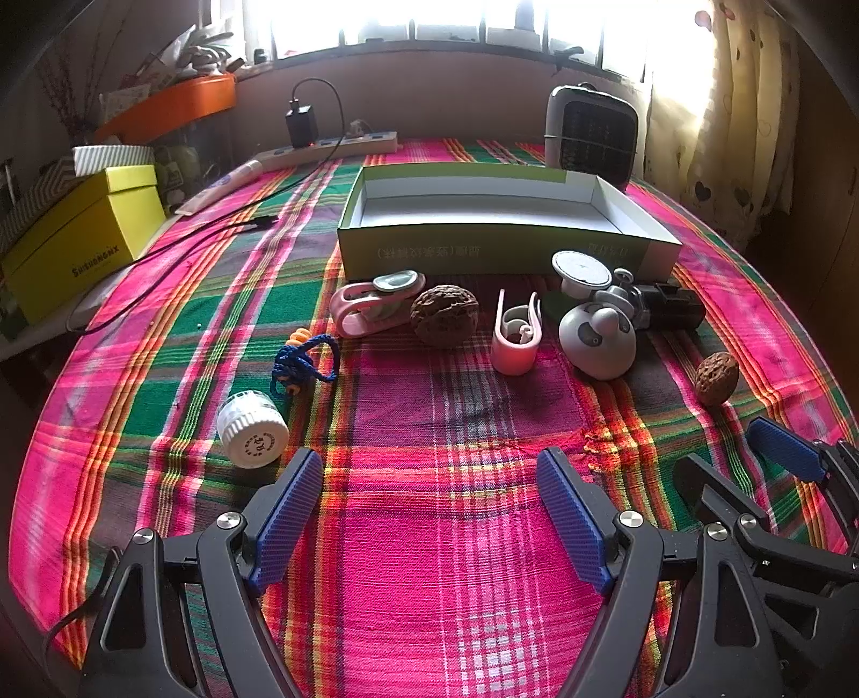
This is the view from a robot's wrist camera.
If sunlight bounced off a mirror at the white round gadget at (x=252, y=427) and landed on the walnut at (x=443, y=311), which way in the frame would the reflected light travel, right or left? right
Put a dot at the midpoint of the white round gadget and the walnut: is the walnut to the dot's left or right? right
